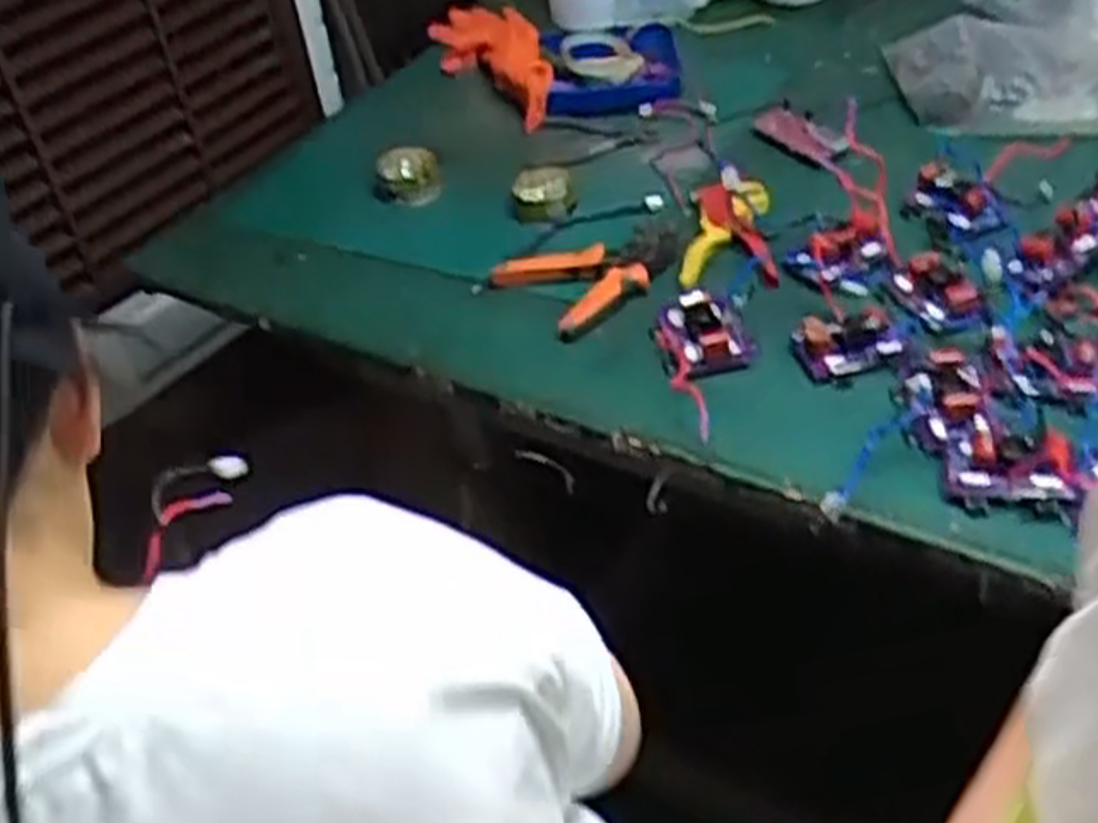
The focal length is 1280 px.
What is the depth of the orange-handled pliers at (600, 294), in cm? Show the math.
Edge pixels: (489, 286), (681, 235)
True size parallel to the image plane ≈ 18.9 cm
Size in the image = √((681 − 489)² + (286 − 235)²) = 199 px
Distance = focal length × true size ÷ size in the image = 1280 × 18.9 ÷ 199 = 121.6 cm
